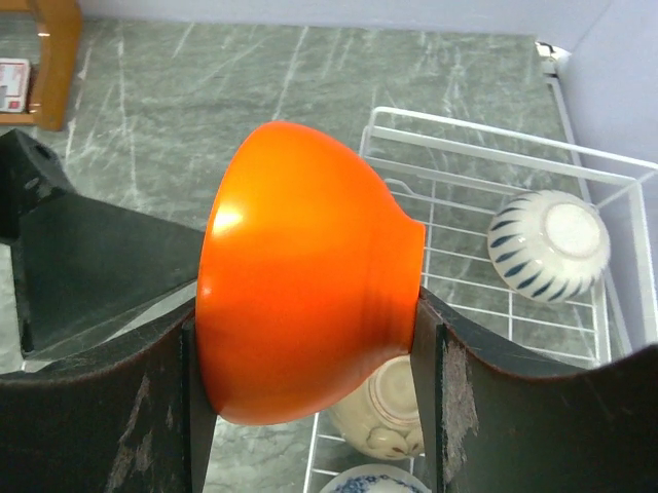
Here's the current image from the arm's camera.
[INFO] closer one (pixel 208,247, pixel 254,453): pixel 208,247
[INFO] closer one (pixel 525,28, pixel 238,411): pixel 238,411
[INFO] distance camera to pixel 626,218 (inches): 18.6
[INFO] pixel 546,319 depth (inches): 17.0
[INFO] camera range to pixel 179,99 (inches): 19.2
